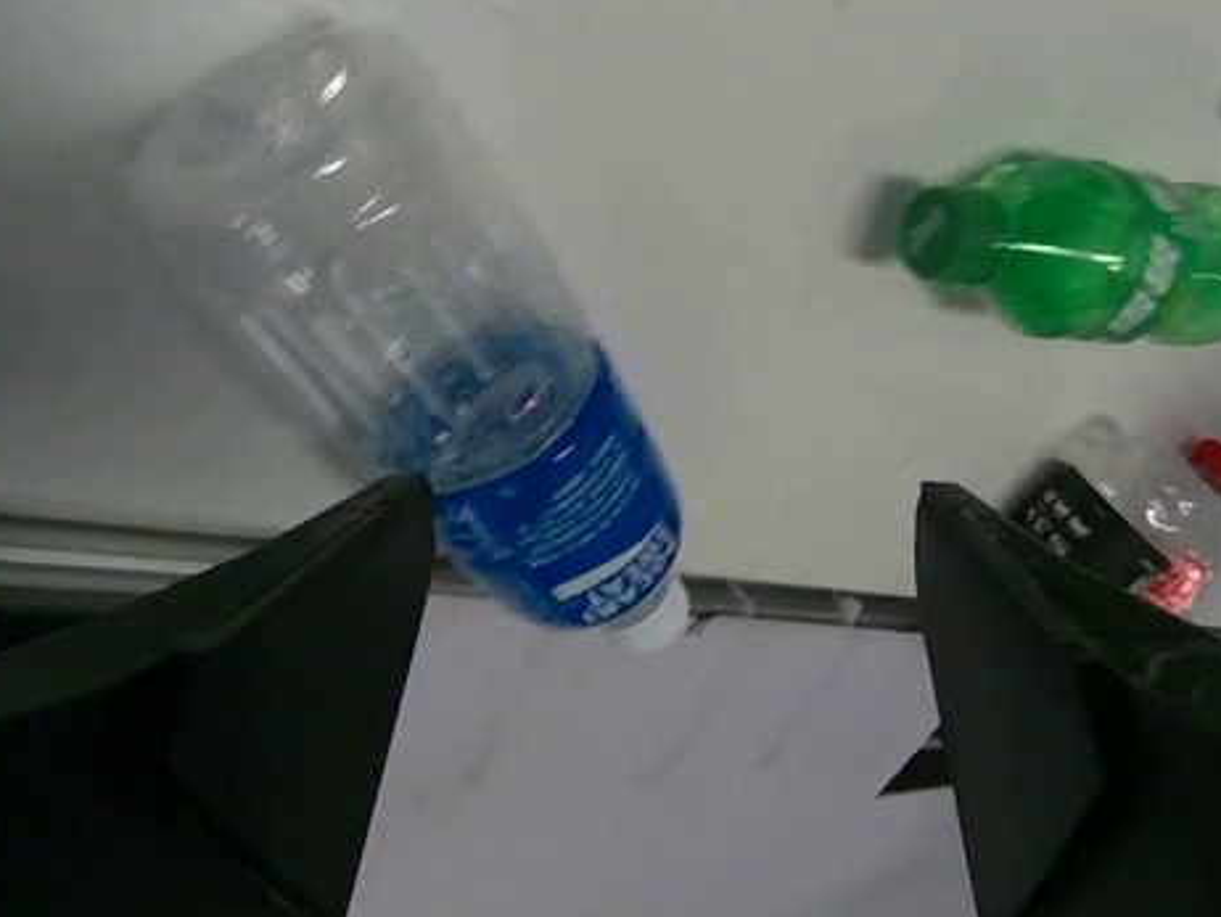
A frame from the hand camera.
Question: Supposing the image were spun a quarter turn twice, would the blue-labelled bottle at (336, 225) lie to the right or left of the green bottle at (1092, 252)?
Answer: right

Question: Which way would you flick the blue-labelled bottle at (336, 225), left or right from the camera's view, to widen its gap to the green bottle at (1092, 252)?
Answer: left

